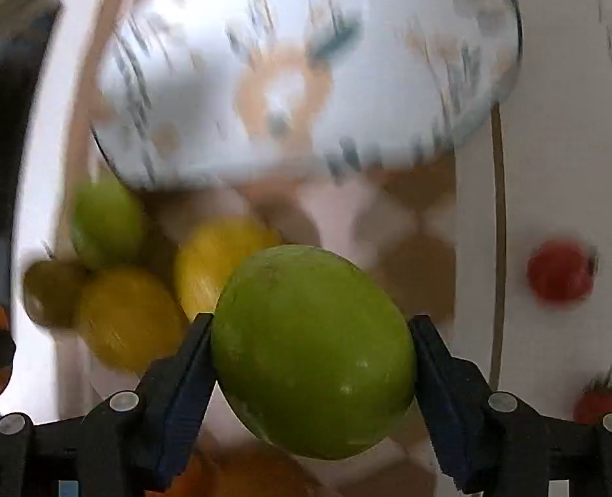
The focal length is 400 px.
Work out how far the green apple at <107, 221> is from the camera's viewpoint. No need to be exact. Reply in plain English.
Estimated at 21 cm.
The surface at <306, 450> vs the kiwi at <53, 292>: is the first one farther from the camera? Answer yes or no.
No.
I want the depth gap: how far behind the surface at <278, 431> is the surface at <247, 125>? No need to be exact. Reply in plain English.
Roughly 14 cm farther from the camera.
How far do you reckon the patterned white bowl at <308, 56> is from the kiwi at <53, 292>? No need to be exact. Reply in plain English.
They're about 21 cm apart.
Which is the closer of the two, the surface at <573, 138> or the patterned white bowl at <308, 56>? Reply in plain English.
The surface at <573, 138> sits closer.
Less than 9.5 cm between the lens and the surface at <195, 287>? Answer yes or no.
No.
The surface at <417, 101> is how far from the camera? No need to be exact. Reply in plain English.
It's about 18 cm away.
